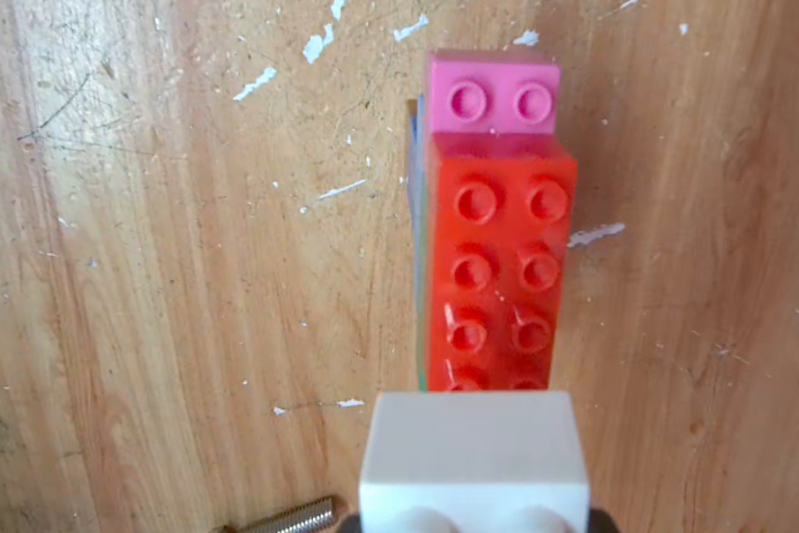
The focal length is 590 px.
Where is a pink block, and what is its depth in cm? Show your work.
Location: (490, 90)
Edge pixels: (425, 91), (557, 93)
Size in the image = sqrt((557 - 425)^2 + (93 - 91)^2) = 132 px
True size ≈ 3.2 cm
Depth = focal length * true size / size in the image = 590 * 3.2 / 132 = 14.3 cm
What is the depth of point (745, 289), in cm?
30.2
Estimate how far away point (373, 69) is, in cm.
23.3
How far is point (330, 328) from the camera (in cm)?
27.2
